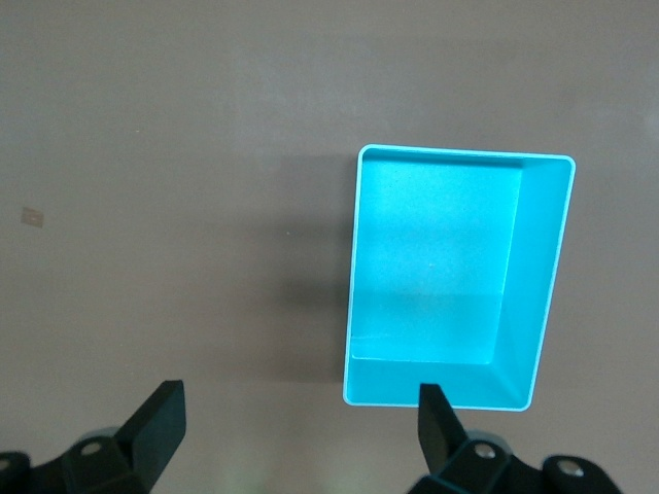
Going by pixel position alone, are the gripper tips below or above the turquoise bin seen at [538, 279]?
below

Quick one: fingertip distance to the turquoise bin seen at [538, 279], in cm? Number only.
42.1

